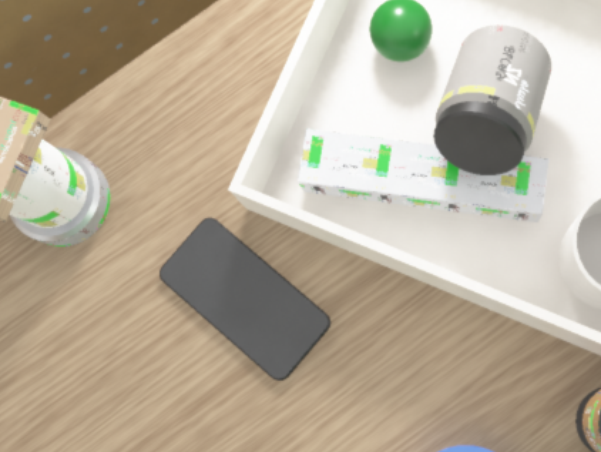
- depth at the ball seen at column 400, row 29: 80 cm
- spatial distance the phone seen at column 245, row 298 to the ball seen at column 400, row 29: 27 cm
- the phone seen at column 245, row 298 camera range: 82 cm
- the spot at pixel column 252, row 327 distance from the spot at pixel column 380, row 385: 12 cm
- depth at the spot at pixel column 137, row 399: 83 cm
